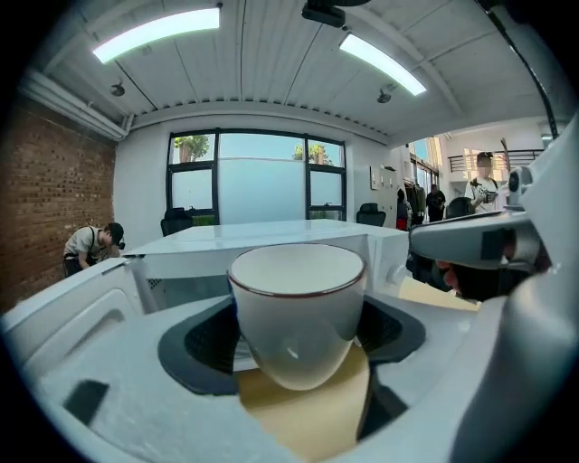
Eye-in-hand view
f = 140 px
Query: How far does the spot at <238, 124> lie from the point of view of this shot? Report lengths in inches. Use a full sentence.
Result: The camera is separated from the spot at <238, 124> by 76.1 inches.
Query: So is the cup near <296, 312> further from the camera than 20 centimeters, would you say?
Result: No
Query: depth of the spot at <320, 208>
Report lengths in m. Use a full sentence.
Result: In camera coordinates, the spot at <320, 208> has a depth of 2.652 meters.
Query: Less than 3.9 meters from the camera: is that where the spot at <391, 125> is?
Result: Yes
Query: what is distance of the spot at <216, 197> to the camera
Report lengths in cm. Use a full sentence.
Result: From where the picture was taken, the spot at <216, 197> is about 217.5 centimeters away.
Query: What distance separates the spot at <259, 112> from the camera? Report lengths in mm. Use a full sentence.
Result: The spot at <259, 112> is at a depth of 1793 millimeters.
